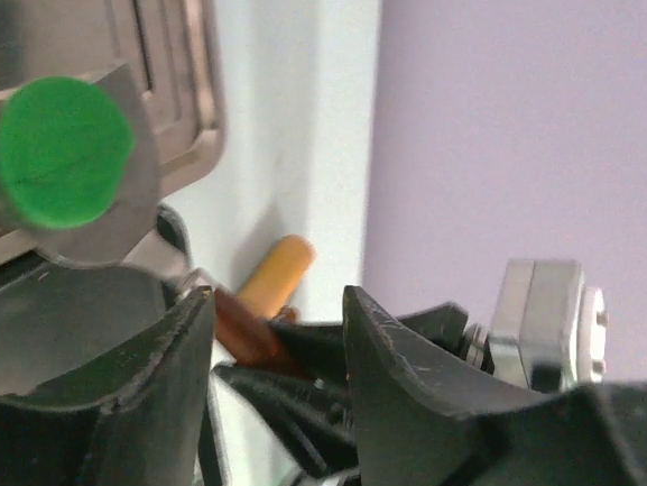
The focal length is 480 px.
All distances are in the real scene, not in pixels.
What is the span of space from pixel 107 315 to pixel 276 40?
28.2 cm

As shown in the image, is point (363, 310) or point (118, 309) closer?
point (363, 310)

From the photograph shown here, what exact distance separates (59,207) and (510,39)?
0.631 meters

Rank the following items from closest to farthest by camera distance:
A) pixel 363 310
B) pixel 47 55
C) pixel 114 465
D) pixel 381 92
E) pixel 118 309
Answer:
1. pixel 114 465
2. pixel 363 310
3. pixel 47 55
4. pixel 118 309
5. pixel 381 92

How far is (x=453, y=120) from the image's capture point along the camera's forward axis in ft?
2.330

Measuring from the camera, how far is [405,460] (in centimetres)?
7.7

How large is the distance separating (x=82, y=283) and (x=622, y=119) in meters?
0.643

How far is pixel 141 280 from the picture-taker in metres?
0.336

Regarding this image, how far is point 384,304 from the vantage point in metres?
0.860

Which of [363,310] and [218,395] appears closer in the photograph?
[363,310]

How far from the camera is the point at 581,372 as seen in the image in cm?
16.0

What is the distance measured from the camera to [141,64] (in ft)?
0.983

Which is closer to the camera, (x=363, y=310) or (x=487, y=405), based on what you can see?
(x=487, y=405)

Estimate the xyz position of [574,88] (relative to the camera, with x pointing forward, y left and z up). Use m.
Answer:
(0.634, -0.318, 0.198)

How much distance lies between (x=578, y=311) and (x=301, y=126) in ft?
1.282

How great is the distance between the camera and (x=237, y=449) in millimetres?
519

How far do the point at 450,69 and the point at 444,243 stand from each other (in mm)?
260

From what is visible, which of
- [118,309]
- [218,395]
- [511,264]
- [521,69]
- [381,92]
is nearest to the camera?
[511,264]

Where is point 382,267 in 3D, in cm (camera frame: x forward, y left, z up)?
(83.9, -9.9, -4.2)

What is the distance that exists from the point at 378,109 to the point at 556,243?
1.058 feet

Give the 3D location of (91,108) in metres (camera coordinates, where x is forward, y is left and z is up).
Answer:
(0.195, 0.098, 0.057)

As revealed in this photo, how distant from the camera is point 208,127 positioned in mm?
367

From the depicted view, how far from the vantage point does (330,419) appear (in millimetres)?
219
